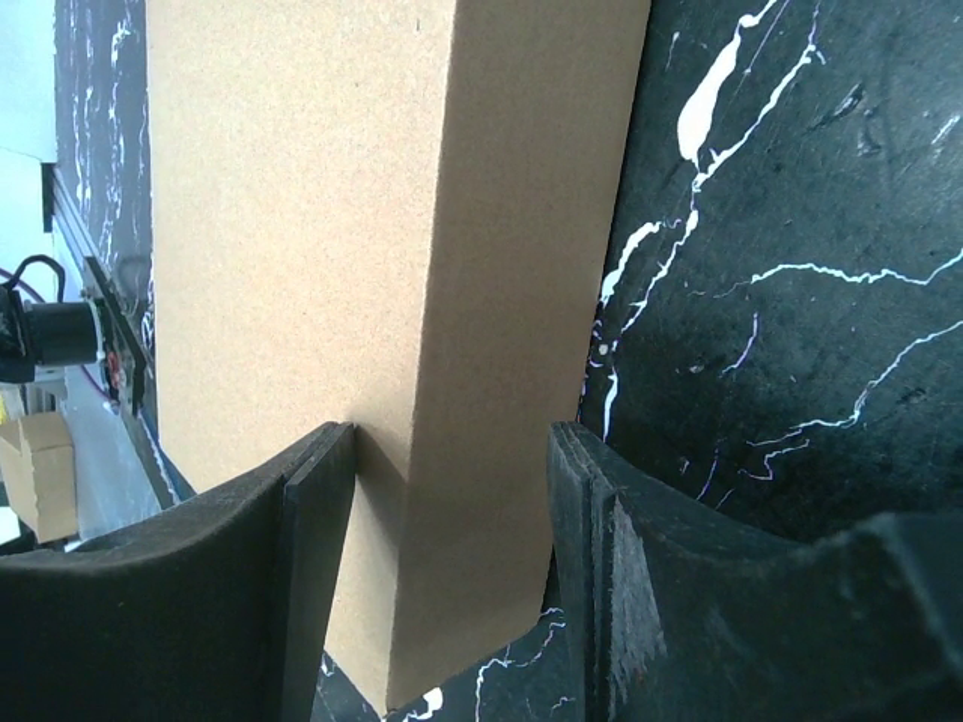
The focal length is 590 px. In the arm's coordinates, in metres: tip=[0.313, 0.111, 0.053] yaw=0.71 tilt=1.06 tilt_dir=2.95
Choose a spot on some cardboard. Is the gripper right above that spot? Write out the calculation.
Cardboard: at (385, 176)
Where the gripper would land: (450, 433)
Offset right in the image ≈ 0.003 m
Offset up in the image ≈ 0.059 m
Image right, in the arm's axes = (cos(yaw), sin(yaw)) = (cos(0.71), sin(0.71)) = (0.758, 0.652)
Image up, in the arm's axes = (-sin(yaw), cos(yaw)) = (-0.652, 0.758)
Move = offset right × image right + offset up × image up = 0.003 × (0.758, 0.652) + 0.059 × (-0.652, 0.758) = (-0.036, 0.047) m
Target = tip + move = (0.313, 0.111) + (-0.036, 0.047) = (0.277, 0.158) m
Length of the move = √((-0.036)² + 0.047²) = 0.059 m
Lined up (within 0.02 m)? 0.059 ≥ 0.02, so no
